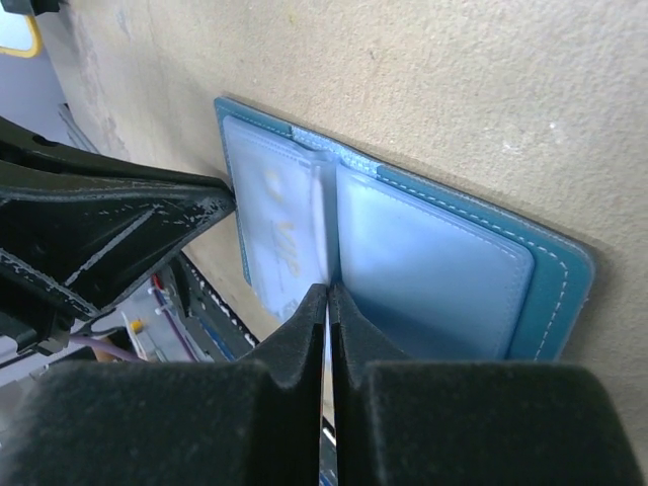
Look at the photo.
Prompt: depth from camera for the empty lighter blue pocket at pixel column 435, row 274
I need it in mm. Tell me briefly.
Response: Somewhere near 108 mm.

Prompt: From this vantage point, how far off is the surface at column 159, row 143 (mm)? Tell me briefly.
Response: Roughly 277 mm.

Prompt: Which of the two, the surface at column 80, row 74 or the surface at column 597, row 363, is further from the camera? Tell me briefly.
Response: Probably the surface at column 80, row 74.

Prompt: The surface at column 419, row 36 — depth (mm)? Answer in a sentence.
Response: The depth is 90 mm.

